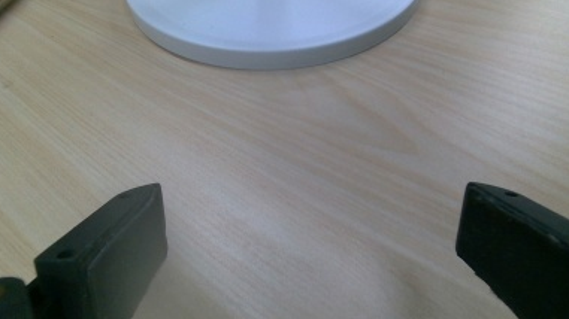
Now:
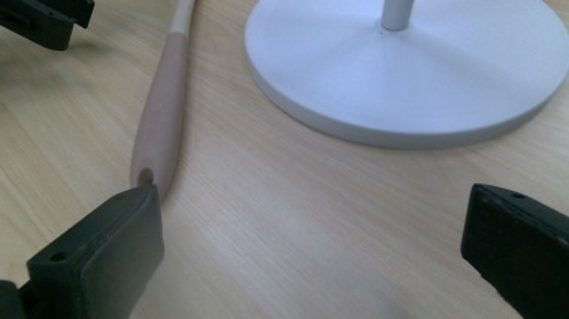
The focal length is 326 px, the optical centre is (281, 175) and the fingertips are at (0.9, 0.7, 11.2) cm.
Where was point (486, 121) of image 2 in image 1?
[339, 38]
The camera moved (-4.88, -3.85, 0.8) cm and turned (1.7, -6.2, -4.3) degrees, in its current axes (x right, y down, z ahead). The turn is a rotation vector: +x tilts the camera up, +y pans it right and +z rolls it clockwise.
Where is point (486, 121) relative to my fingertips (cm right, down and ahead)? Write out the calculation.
Match in image 1: (339, 38)
Lens distortion: small
With the camera's turn undone = (339, 38) rotated by (-1.7, 6.2, 4.3) degrees = (385, 52)
Disparity in x = 385 − 486 = -101 px
Pixels from centre = 385 − 281 = 104 px
Depth = (focal length × move right − pixels from centre × move ahead) / disparity = (326 × (-4.88) − 104 × 0.8) / (-101) = (-1590.88 − 83.2) / (-101) = -1674.08 / (-101) = 16.6 cm
Right of the camera = (x − centre x) × depth / focal length = (486 − 281) × 16.6 / 326 = 10.4 cm
Down from the camera = (y − centre y) × depth / focal length = (121 − 175) × 16.6 / 326 = -2.7 cm
Offset = (right, down, depth) − fingertips = (10.4, -2.7, 16.6) − (0.9, 0.7, 11.2) = (9.5, -3.4, 5.4) cm
Between the fingers? no
